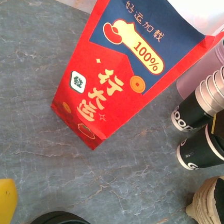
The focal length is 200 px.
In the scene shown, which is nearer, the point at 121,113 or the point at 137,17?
the point at 137,17

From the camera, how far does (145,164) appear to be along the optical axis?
1.298 ft

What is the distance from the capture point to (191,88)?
534mm

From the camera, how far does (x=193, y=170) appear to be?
44.2 cm

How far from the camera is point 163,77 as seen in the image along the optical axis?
0.203 meters

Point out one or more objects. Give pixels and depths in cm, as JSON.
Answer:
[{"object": "bag", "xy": [124, 66], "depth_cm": 22.7}, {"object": "coffee cup", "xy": [204, 149], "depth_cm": 37.2}]

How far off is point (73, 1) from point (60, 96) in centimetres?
35.8

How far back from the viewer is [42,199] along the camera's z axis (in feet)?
0.945

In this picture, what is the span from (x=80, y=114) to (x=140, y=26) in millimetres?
167

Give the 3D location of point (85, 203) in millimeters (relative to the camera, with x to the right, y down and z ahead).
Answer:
(-41, 141, 311)

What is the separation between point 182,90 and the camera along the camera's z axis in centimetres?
55.7

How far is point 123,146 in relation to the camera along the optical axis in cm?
39.4

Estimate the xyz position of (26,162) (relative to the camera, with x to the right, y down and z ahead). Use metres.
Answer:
(-0.129, 0.076, 0.303)

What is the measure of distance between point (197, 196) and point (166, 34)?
29.0 centimetres

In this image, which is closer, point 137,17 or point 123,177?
point 137,17

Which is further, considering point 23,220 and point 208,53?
point 208,53

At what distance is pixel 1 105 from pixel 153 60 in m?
0.260

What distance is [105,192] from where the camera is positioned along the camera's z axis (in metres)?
0.333
